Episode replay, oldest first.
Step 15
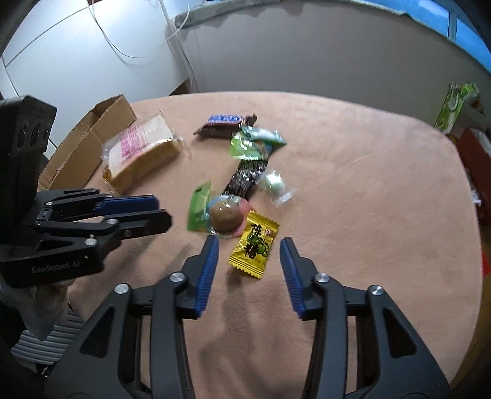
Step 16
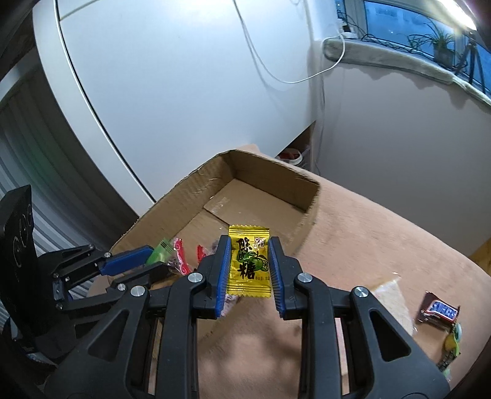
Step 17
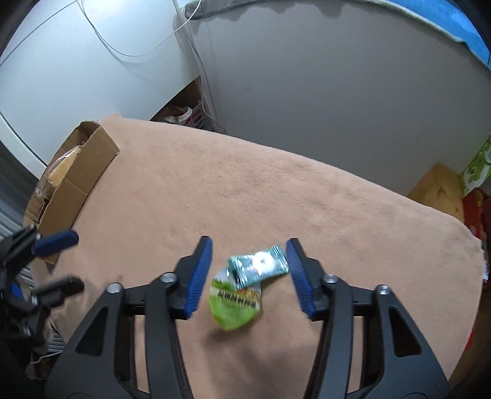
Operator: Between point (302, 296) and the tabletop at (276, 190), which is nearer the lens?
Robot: point (302, 296)
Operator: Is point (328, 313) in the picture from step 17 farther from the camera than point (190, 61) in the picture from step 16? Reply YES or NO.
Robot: NO
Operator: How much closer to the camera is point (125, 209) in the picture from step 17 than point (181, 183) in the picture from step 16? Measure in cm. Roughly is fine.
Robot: 6 centimeters
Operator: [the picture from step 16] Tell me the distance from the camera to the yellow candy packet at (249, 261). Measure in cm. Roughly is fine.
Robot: approximately 11 centimeters
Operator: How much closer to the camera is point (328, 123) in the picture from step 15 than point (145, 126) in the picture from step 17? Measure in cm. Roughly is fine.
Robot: 7 centimeters
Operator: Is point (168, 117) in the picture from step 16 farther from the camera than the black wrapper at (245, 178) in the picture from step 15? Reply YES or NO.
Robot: YES
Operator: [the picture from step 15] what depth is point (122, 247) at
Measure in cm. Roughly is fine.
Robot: approximately 17 centimeters
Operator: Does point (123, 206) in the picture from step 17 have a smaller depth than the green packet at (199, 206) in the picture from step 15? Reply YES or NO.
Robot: NO
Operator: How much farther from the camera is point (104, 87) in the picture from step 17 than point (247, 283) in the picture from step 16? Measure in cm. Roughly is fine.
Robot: 24 centimeters
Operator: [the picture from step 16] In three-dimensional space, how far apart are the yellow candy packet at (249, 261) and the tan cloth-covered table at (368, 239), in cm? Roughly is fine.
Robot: approximately 18 centimeters
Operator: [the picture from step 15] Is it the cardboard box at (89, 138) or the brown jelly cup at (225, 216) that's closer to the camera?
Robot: the brown jelly cup
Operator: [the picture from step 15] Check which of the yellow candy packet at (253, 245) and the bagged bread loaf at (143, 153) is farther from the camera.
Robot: the bagged bread loaf
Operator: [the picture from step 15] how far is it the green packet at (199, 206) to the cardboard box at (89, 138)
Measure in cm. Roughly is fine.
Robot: approximately 26 centimeters
